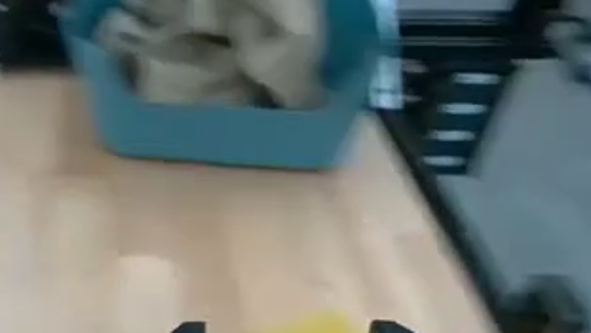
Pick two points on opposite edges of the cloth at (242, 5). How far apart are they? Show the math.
Real span ≈ 18.2 cm
Endpoints: (121, 1), (323, 9)
Span in the image = √((323 - 121)² + (9 - 1)²) = 202 px
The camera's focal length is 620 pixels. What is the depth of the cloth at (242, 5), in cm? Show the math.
Distance from the camera = focal length × real span / span in the image = 620 × 18.2 / 202 = 55.9 cm
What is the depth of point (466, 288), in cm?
49.9
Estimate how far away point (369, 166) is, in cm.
60.5
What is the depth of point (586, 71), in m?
2.635
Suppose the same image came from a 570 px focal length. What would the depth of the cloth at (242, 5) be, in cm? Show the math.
Distance from the camera = focal length × real span / span in the image = 570 × 18.2 / 202 = 51.4 cm
